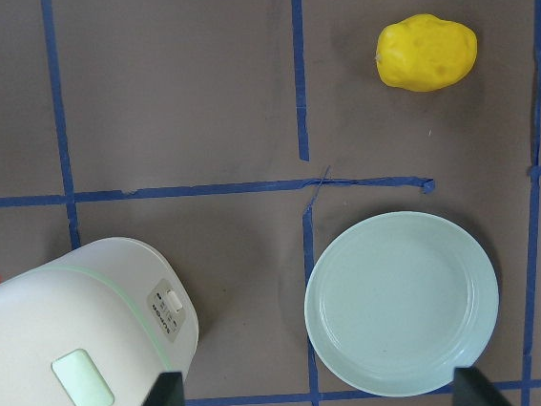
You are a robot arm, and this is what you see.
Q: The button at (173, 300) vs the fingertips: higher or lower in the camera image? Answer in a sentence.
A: The button at (173, 300) is higher in the camera image.
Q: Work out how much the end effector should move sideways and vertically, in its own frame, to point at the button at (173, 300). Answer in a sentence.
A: It's 0.111 m to the left and 0.037 m down.
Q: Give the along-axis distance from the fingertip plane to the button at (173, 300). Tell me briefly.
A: 0.235 m.
